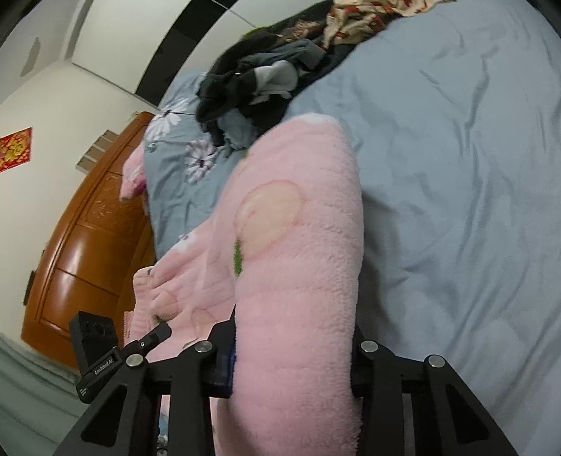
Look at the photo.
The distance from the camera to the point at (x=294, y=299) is 0.074 m.
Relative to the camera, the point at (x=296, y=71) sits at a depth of 0.396 m.
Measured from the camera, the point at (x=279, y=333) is 0.069 m away.
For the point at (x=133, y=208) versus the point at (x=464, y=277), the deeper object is the point at (x=133, y=208).
